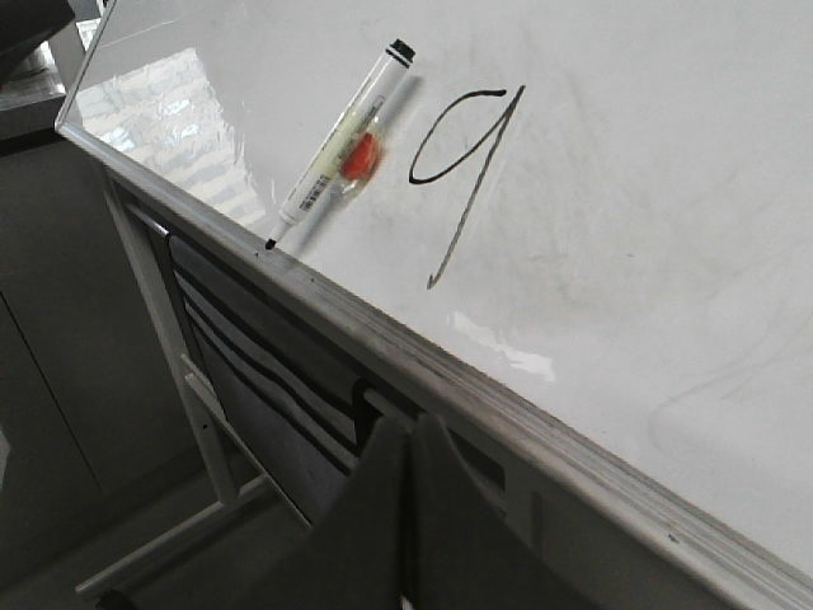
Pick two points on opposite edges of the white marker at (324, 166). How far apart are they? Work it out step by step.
True size ≈ 14.9 cm
Edges: (272, 247), (406, 44)
Apparent size = √((406 - 272)² + (247 - 44)²) = 243 px
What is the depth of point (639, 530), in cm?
20.6
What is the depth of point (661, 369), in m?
0.221
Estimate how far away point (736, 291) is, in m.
0.211
